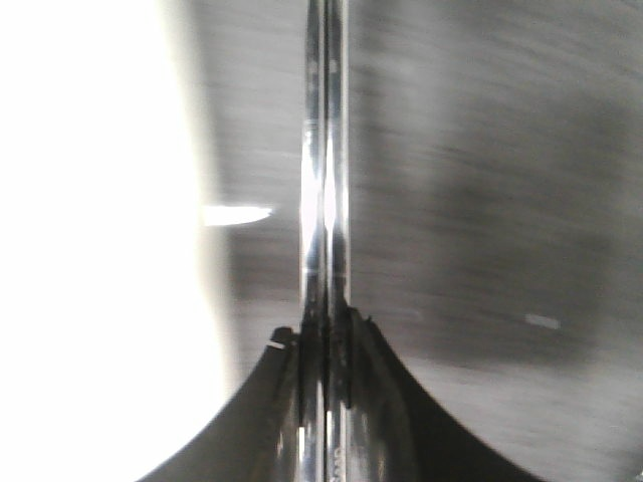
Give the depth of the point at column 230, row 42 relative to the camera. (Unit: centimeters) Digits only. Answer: 13
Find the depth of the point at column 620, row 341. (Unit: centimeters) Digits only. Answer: 14
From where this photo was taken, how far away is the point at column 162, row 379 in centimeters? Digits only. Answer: 16
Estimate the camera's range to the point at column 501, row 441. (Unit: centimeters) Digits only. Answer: 16
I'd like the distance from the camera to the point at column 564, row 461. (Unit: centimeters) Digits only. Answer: 15
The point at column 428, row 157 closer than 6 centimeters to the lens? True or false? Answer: False
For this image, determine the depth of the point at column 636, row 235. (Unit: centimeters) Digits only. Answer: 14
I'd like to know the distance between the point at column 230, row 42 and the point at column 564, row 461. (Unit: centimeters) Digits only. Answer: 16
